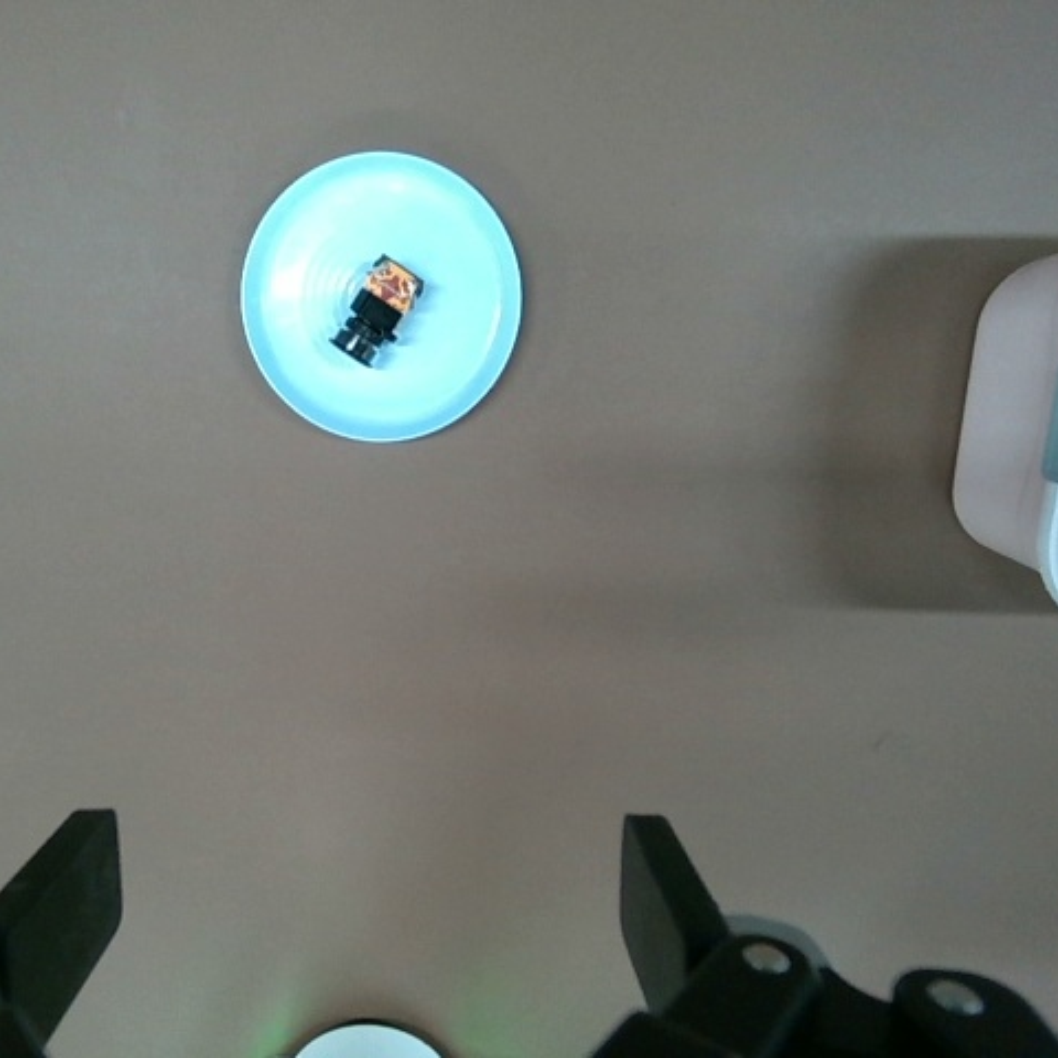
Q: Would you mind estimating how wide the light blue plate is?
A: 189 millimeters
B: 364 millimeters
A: A
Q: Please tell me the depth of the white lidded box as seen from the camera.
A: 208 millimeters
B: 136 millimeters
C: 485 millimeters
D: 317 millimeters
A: C
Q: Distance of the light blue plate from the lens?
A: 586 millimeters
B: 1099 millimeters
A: A
